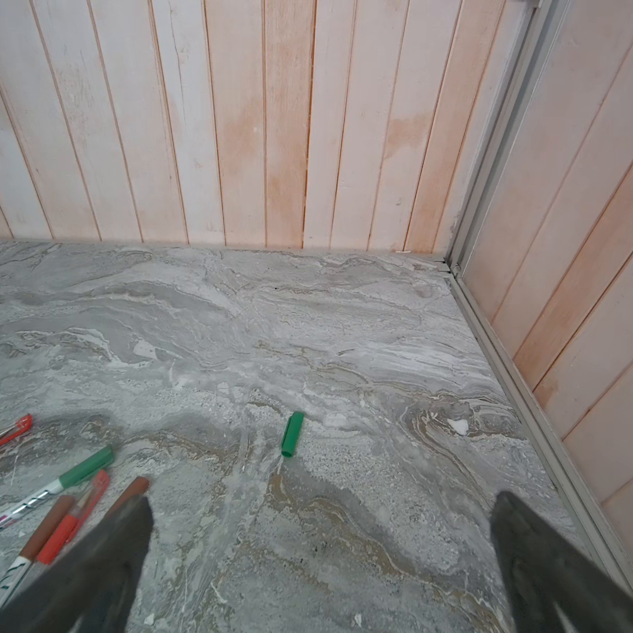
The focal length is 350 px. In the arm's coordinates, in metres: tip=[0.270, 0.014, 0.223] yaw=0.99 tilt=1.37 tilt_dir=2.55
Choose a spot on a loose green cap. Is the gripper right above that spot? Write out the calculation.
Loose green cap: at (293, 434)
Where the gripper would land: below the image
Gap right in the image: about -0.023 m
Gap up in the image: about 0.159 m
Image right, in the arm's axes = (cos(yaw), sin(yaw)) = (cos(0.99), sin(0.99)) = (0.549, 0.836)
Image up, in the arm's axes = (-sin(yaw), cos(yaw)) = (-0.836, 0.549)
Move = gap right * image right + gap up * image up = -0.023 * (0.549, 0.836) + 0.159 * (-0.836, 0.549) = (-0.146, 0.068) m
Target = tip + move = (0.270, 0.014) + (-0.146, 0.068) = (0.124, 0.082) m
Distance to move = sqrt((-0.146)^2 + 0.068^2) = 0.161 m
Lined up (within 0.02 m)? 0.161 >= 0.02, so no
